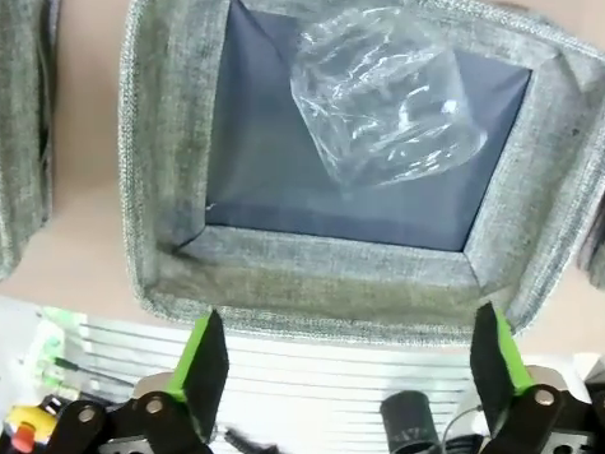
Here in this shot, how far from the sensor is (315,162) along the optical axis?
31.6cm

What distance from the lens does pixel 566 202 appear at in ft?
0.90

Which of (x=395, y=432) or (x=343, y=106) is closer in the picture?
(x=343, y=106)

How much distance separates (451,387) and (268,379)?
0.29 m

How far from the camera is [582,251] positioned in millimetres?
371

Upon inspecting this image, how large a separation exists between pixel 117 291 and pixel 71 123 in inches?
5.99

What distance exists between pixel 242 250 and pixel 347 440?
1.815ft

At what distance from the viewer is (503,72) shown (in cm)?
28.1

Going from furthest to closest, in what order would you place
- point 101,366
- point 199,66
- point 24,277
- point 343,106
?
point 101,366, point 24,277, point 343,106, point 199,66

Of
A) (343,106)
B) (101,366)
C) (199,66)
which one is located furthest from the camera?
(101,366)

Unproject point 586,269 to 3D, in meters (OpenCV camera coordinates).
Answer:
(0.263, 0.043, 0.374)

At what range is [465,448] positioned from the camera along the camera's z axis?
2.522ft

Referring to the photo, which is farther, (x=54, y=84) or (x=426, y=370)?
(x=426, y=370)

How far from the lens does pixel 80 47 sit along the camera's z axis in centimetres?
27.0

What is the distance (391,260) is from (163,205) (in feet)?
0.58

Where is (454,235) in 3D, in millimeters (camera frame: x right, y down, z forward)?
(119, 7, 352)

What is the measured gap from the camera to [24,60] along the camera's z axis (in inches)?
8.93

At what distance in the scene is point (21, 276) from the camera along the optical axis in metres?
0.37

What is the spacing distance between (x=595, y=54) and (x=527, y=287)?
0.18 metres

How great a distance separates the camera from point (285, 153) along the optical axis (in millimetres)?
311

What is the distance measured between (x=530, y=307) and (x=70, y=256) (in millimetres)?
368

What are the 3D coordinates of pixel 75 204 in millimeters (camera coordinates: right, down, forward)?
(-178, -16, 333)

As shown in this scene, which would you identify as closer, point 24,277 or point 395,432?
point 24,277
